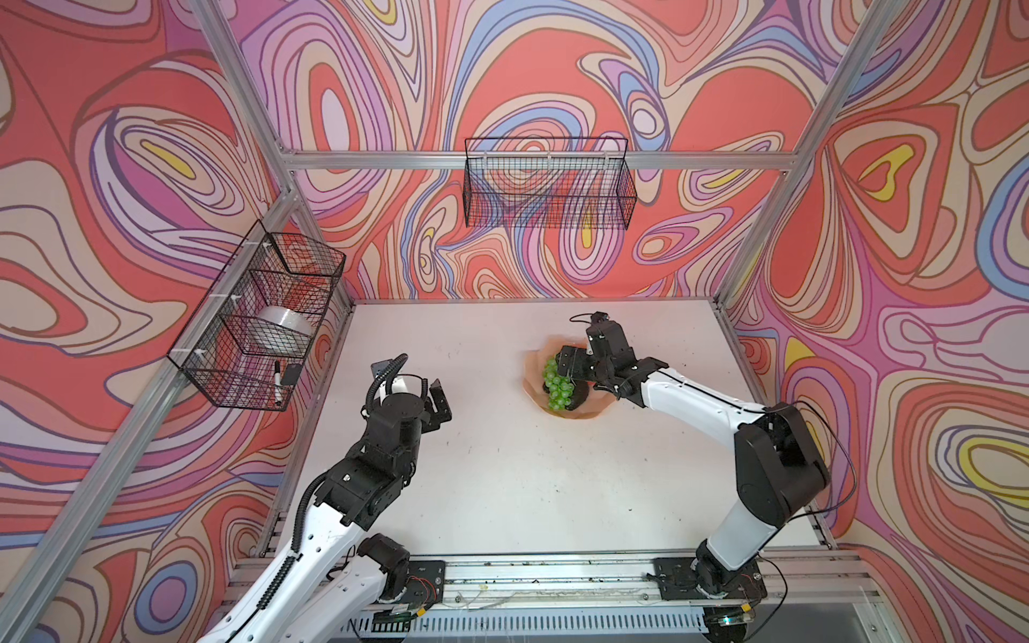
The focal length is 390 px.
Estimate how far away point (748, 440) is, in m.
0.471
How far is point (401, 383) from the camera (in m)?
0.635
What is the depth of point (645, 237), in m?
1.122
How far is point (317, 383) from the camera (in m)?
1.091
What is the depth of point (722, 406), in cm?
53.4
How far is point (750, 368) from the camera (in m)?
1.141
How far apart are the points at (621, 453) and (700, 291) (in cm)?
65.4
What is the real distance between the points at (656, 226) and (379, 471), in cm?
94.0
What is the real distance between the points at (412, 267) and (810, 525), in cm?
116.6
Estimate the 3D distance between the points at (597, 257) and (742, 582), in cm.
84.3
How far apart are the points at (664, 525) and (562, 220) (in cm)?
78.8
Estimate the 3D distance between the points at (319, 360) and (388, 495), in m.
0.728
